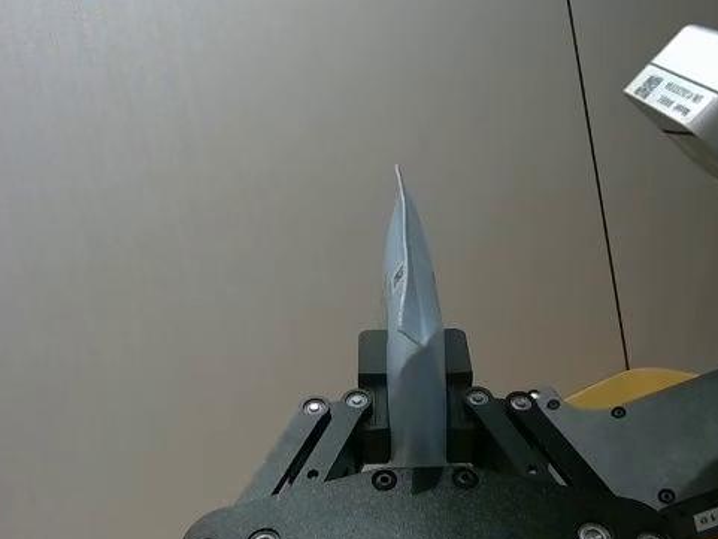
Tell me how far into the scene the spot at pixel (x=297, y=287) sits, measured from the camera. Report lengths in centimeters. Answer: 46.2 cm
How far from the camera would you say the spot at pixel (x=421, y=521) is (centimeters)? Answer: 10.5 cm
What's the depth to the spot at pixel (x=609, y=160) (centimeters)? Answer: 60.5 cm
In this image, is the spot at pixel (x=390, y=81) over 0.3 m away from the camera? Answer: yes
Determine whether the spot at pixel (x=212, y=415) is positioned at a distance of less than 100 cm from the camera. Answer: yes
